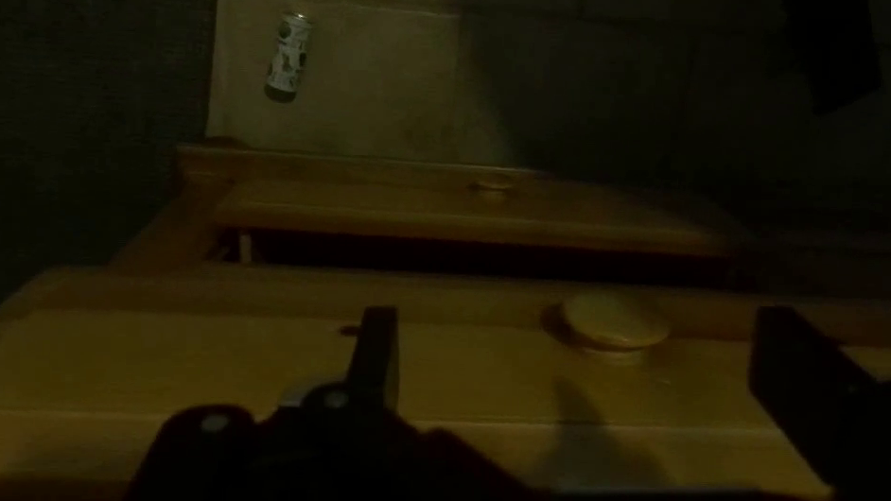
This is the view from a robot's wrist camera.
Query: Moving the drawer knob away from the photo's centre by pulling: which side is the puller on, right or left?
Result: right
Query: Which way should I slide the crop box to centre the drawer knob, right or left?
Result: right
